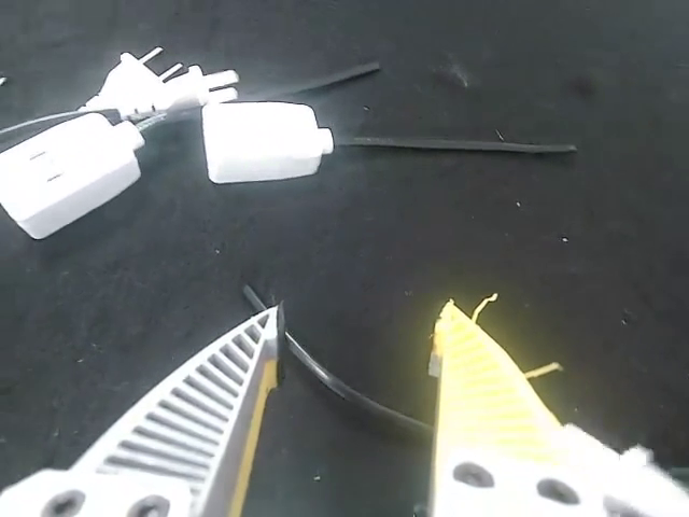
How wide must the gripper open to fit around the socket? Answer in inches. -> 1.4 inches
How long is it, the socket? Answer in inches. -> My estimate is 2.3 inches.
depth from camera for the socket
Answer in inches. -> Maybe 8.6 inches.
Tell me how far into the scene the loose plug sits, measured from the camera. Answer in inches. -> Close to 9.0 inches.
